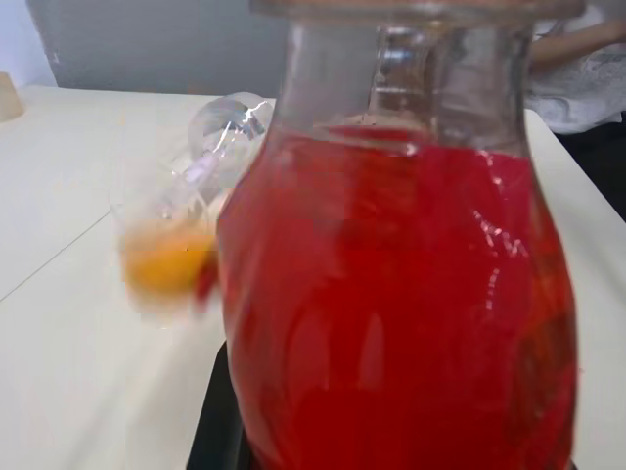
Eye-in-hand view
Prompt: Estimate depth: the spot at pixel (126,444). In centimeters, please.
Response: approximately 15.7 cm

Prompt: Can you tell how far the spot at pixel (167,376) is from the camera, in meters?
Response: approximately 0.183 m

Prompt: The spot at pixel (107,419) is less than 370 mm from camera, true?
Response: yes

